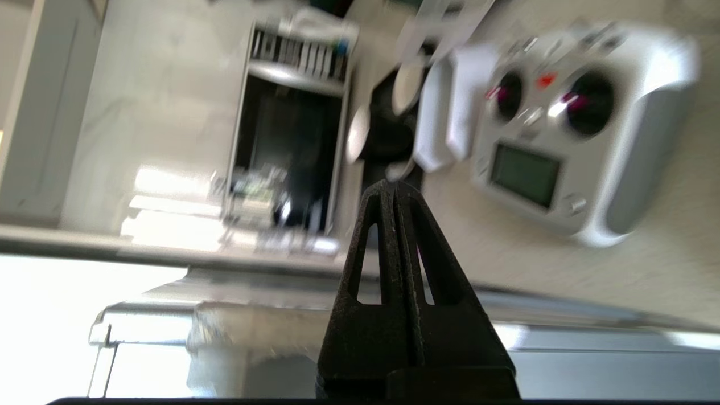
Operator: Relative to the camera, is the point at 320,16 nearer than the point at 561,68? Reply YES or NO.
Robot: NO.
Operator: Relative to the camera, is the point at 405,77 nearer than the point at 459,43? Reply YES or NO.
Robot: NO.
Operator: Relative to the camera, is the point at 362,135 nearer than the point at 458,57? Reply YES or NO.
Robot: NO.
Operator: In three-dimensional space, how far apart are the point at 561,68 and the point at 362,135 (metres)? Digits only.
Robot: 0.355
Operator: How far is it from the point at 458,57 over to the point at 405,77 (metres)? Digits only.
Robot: 0.173
